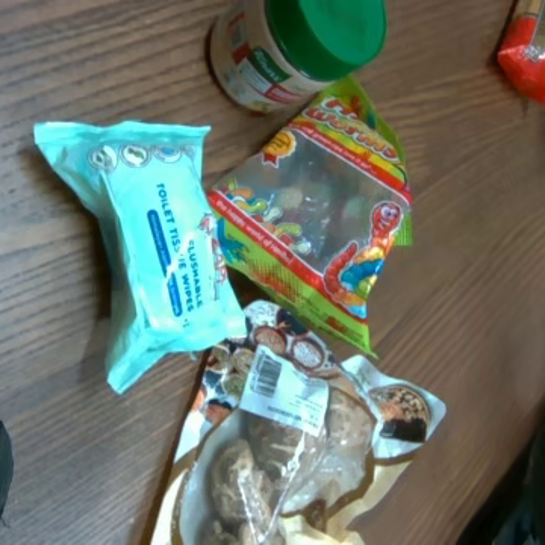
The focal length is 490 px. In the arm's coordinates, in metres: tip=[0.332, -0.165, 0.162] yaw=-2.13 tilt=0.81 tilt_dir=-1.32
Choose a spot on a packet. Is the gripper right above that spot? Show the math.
Packet: at (126, 164)
Where the gripper would land: (49, 369)
Offset right in the image ≈ 0.018 m
Offset up in the image ≈ 0.093 m
Image right, in the arm's axes = (cos(yaw), sin(yaw)) = (cos(-2.13), sin(-2.13)) = (-0.531, -0.848)
Image up, in the arm's axes = (-sin(yaw), cos(yaw)) = (0.848, -0.531)
Move = offset right × image right + offset up × image up = 0.018 × (-0.531, -0.848) + 0.093 × (0.848, -0.531) = (0.069, -0.065) m
Target = tip + move = (0.332, -0.165) + (0.069, -0.065) = (0.401, -0.230) m
Length of the move = √(0.069² + (-0.065)²) = 0.095 m
Lined up (within 0.02 m)? 0.095 ≥ 0.02, so no
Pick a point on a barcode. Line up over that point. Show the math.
Barcode: at (270, 368)
Where the gripper would land: (49, 369)
Offset right in the image ≈ 0.114 m
Offset up in the image ≈ -0.003 m
Image right, in the arm's axes = (cos(yaw), sin(yaw)) = (cos(-2.13), sin(-2.13)) = (-0.531, -0.848)
Image up, in the arm's axes = (-sin(yaw), cos(yaw)) = (0.848, -0.531)
Move = offset right × image right + offset up × image up = 0.114 × (-0.531, -0.848) + (-0.003) × (0.848, -0.531) = (-0.063, -0.095) m
Target = tip + move = (0.332, -0.165) + (-0.063, -0.095) = (0.269, -0.260) m
Length of the move = √((-0.063)² + (-0.095)²) = 0.114 m
Lined up to begin with (within 0.02 m)? 0.114 ≥ 0.02, so no
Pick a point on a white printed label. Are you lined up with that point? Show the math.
White printed label: at (283, 395)
Where the gripper would land: (49, 369)
Offset right in the image ≈ 0.117 m
Offset up in the image ≈ -0.018 m
Image right, in the arm's axes = (cos(yaw), sin(yaw)) = (cos(-2.13), sin(-2.13)) = (-0.531, -0.848)
Image up, in the arm's axes = (-sin(yaw), cos(yaw)) = (0.848, -0.531)
Move = offset right × image right + offset up × image up = 0.117 × (-0.531, -0.848) + (-0.018) × (0.848, -0.531) = (-0.077, -0.090) m
Target = tip + move = (0.332, -0.165) + (-0.077, -0.090) = (0.255, -0.255) m
Length of the move = √((-0.077)² + (-0.090)²) = 0.118 m
Lined up (within 0.02 m)? 0.118 ≥ 0.02, so no
